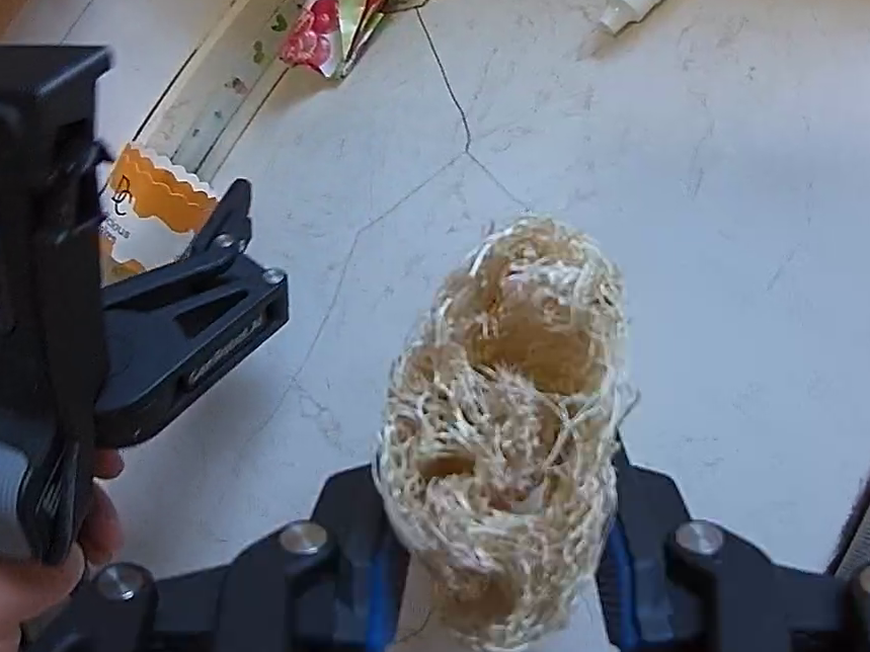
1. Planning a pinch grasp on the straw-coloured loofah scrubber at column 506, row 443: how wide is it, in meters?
0.04
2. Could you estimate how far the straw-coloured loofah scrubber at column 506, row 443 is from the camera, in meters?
0.09
